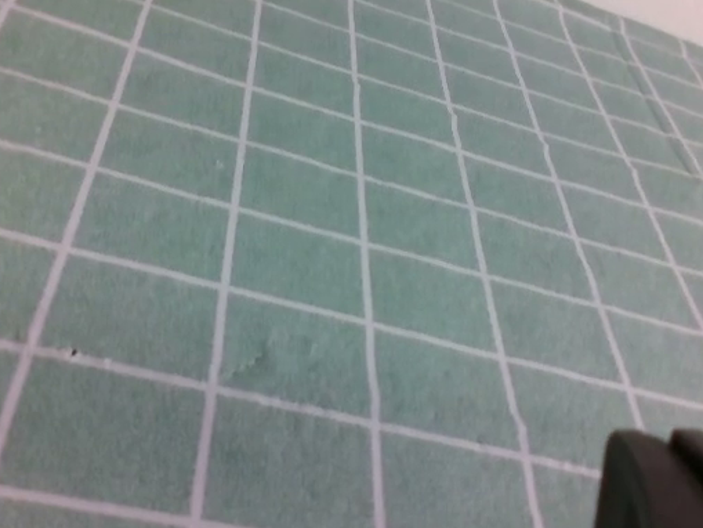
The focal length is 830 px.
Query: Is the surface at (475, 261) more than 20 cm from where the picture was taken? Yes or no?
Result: Yes
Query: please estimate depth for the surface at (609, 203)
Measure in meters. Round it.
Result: It's about 0.39 m away.
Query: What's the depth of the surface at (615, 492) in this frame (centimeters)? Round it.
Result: It's about 11 cm away.
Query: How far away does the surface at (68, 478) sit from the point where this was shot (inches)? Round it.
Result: Close to 8 in.
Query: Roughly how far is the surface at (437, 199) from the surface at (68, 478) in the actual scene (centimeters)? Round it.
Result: Approximately 19 cm.
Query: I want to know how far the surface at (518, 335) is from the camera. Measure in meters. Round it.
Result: The surface at (518, 335) sits about 0.30 m away.
